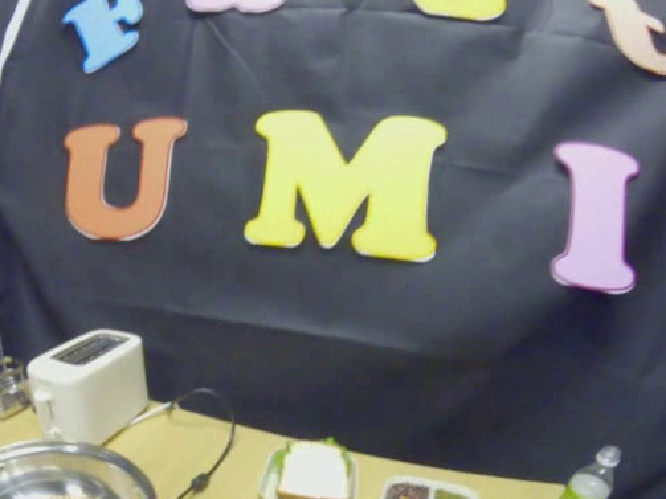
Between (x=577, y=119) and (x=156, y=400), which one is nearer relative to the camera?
(x=577, y=119)

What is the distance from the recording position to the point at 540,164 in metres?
0.724

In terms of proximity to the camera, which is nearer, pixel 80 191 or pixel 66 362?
pixel 66 362

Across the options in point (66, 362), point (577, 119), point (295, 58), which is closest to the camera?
point (66, 362)

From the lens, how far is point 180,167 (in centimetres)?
81.5

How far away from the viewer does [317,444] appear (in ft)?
2.044

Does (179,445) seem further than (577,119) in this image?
No

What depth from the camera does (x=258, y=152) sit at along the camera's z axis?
821 millimetres

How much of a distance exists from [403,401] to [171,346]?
0.509 m

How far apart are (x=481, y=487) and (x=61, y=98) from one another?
1307 millimetres

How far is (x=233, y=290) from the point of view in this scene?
829 millimetres

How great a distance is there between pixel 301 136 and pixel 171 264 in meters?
0.393

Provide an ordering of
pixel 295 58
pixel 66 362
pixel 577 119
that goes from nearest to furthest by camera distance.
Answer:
pixel 66 362 < pixel 577 119 < pixel 295 58

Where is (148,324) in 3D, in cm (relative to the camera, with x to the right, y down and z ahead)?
(-40.1, 17.5, 85.4)

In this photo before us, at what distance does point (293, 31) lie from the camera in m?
0.806

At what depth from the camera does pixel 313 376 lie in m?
0.809

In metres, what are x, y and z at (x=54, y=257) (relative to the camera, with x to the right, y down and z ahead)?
(-0.659, -0.014, 0.872)

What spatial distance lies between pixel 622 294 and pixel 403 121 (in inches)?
21.64

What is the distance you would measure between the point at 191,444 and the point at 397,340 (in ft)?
1.429

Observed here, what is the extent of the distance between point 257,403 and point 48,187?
0.773 meters

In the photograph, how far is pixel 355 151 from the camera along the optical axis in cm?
79.8

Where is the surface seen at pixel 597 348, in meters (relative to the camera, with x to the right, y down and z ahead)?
(0.516, 0.178, 0.689)

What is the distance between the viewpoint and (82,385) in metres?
0.541
